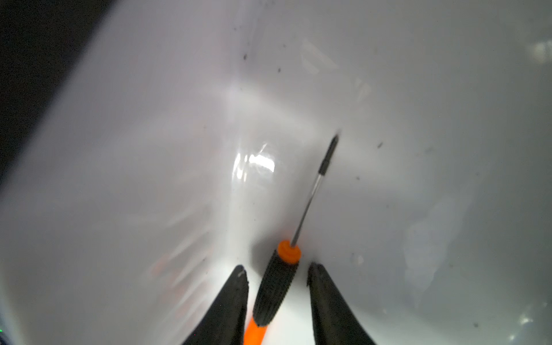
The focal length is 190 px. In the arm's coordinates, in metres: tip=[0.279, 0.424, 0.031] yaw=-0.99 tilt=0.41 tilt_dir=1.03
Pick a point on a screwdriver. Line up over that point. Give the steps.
Screwdriver: at (276, 294)
Going straight down, the gripper lands at: (278, 278)
Gap right in the image ≈ 0.000 m
Gap up in the image ≈ -0.007 m
Image right, in the arm's axes = (cos(yaw), sin(yaw)) = (cos(-0.99), sin(-0.99)) = (0.549, -0.836)
Image up, in the arm's axes = (-sin(yaw), cos(yaw)) = (0.836, 0.549)
Move = gap right × image right + gap up × image up = 0.000 × (0.549, -0.836) + (-0.007) × (0.836, 0.549) = (-0.006, -0.004) m
Goal = tip + move = (0.279, 0.424) + (-0.006, -0.004) = (0.273, 0.420) m
Distance to move = √((-0.006)² + (-0.004)²) = 0.007 m
Lined up before moving (within 0.02 m)? 0.007 < 0.02, so yes
